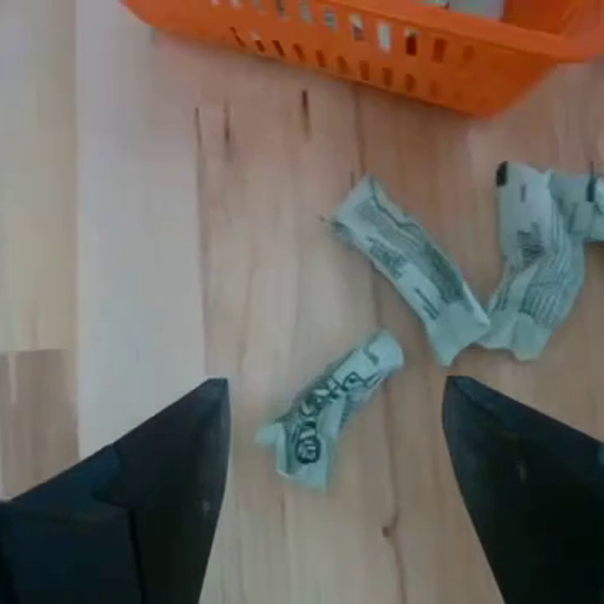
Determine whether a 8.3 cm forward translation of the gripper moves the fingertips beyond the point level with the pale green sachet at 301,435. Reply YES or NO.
YES
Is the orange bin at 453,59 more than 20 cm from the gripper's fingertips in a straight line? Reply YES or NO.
NO
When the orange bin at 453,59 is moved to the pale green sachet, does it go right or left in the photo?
left
